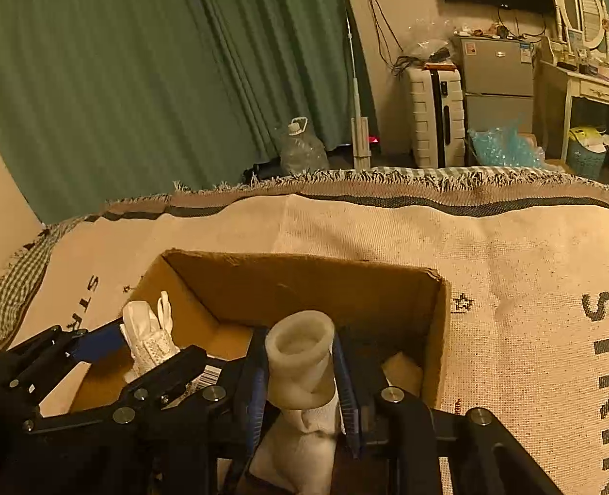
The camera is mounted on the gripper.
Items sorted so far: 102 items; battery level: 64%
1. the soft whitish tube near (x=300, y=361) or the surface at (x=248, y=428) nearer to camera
surface at (x=248, y=428)
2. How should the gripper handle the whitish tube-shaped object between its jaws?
Hold it with a gentle, steady grip so it isn't squashed, and lift it clear of the box sides before moving across.
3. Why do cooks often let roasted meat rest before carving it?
So it keeps more of its juices.
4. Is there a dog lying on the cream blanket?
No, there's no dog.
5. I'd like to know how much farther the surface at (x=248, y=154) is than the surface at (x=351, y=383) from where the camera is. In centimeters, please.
194.8
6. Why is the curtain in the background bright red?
The curtain isn't red; it is green.
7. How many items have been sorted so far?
102 items
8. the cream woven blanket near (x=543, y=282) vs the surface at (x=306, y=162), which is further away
surface at (x=306, y=162)
